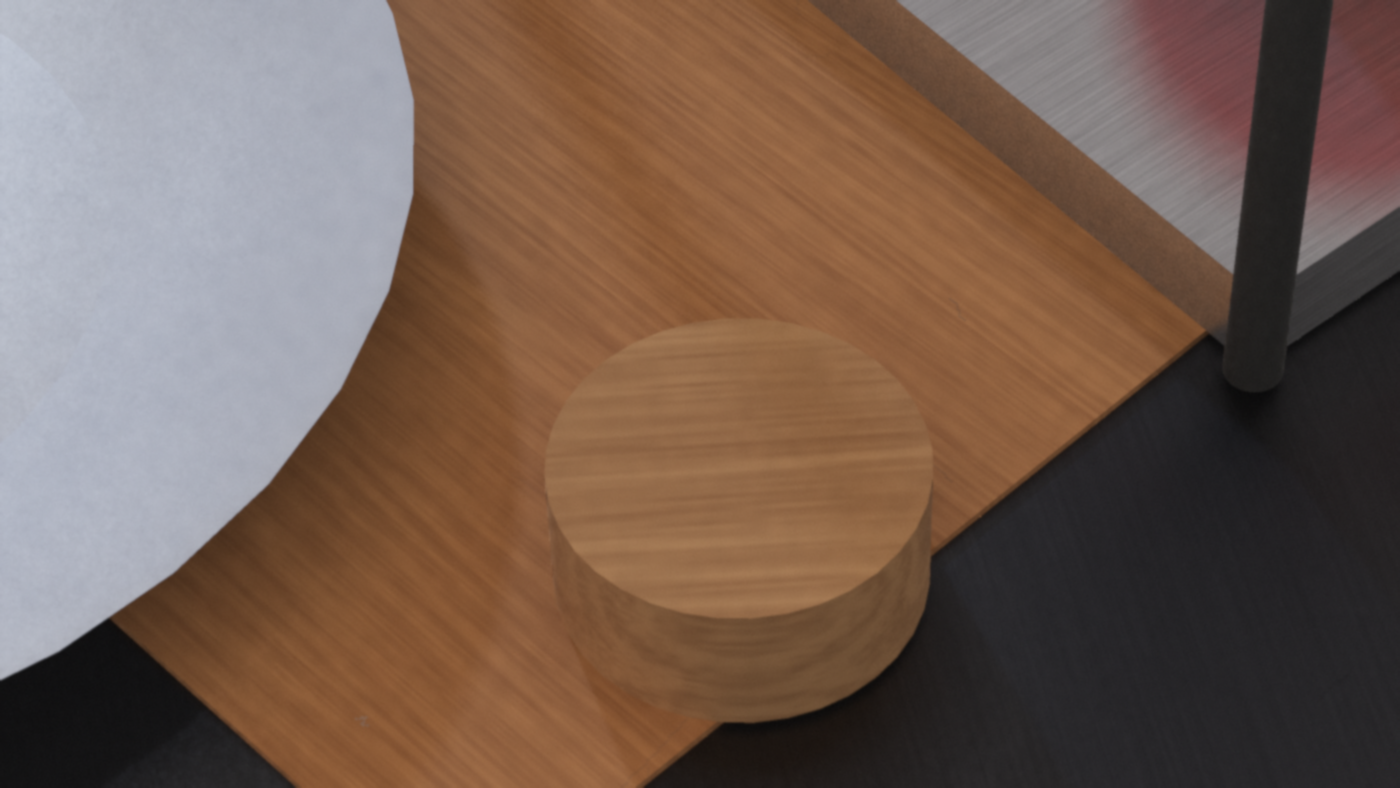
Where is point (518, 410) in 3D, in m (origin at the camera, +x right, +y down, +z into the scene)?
(-0.025, 0.002, 0.538)

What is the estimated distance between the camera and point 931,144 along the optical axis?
56.8 cm

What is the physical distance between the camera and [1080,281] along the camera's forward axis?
0.55 meters

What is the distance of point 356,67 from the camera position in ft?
1.82

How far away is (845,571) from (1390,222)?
0.10 meters

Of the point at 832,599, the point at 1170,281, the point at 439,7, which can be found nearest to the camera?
the point at 832,599

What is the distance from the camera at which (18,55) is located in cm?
57.9

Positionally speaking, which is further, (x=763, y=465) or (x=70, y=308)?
(x=70, y=308)

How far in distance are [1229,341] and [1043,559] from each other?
4.1 cm

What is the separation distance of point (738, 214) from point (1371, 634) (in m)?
0.11

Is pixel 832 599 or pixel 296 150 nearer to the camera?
pixel 832 599

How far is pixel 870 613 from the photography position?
49.6cm

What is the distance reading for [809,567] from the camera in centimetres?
49.1

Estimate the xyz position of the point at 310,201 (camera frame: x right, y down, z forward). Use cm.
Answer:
(-5.3, -2.6, 54.3)

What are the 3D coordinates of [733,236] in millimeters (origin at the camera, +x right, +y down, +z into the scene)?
(5, -22, 558)

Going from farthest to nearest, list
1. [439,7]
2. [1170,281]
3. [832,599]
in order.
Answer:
[439,7] > [1170,281] > [832,599]

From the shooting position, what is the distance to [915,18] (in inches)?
22.25

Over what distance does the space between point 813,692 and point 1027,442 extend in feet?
0.17

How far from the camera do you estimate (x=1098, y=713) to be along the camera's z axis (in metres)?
0.50

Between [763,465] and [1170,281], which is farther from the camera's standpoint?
[1170,281]

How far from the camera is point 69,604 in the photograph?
1.621ft

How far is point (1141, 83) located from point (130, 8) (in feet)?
0.48

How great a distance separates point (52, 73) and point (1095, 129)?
0.497 ft
